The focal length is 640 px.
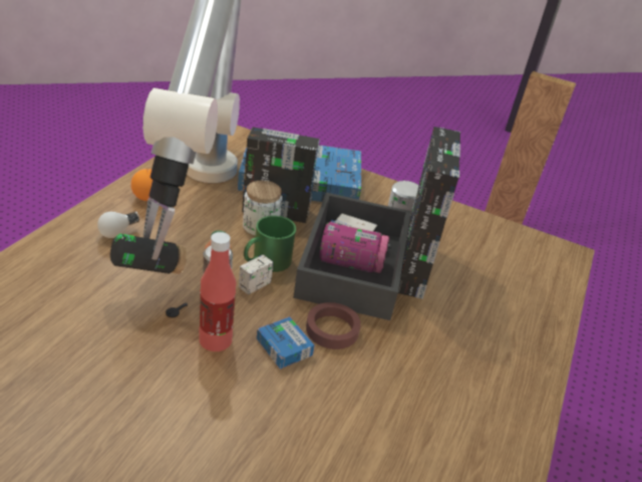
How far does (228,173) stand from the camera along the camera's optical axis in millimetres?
1600

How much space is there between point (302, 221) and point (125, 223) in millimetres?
398

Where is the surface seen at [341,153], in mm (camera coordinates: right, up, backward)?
(54, 232, -1700)

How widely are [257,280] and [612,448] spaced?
1.256 metres

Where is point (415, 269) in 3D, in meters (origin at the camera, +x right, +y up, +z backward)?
(0.192, -0.058, -1.303)

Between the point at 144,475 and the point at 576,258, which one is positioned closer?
the point at 144,475

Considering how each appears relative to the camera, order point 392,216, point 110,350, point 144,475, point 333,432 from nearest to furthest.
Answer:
1. point 144,475
2. point 333,432
3. point 110,350
4. point 392,216

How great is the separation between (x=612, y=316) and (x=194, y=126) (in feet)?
6.093

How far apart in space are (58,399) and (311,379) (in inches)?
16.32

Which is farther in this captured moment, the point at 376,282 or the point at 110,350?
the point at 376,282

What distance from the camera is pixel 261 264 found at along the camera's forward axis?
1278 millimetres

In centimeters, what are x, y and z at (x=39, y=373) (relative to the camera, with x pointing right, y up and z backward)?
(-46.5, -21.8, -106.1)

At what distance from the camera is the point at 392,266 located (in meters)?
1.415

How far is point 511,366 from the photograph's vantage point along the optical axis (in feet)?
3.997

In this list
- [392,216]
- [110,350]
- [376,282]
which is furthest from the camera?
[392,216]

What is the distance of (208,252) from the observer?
3.803 feet

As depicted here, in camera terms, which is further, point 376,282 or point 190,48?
point 376,282

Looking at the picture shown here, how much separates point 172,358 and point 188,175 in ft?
2.009

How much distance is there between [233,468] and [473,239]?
0.843 m

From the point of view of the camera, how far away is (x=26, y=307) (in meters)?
1.175

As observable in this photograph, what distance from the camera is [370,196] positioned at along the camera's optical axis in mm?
1647

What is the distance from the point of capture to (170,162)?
1.151 m

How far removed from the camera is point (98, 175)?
2677mm
